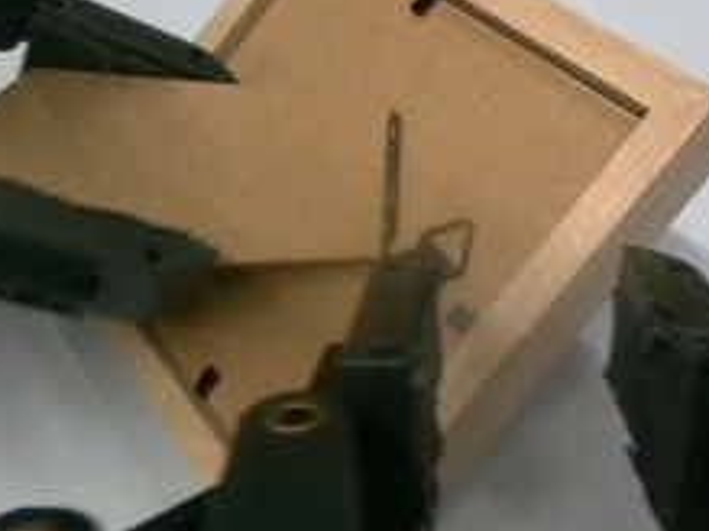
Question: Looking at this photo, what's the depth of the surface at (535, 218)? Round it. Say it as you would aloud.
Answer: five inches

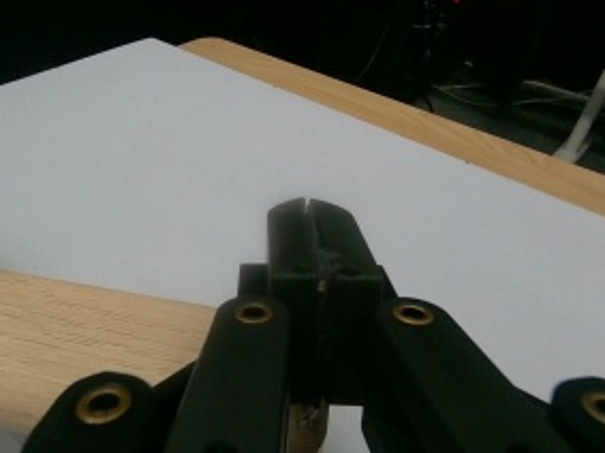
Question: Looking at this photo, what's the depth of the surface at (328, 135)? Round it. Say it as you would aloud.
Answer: sixteen inches

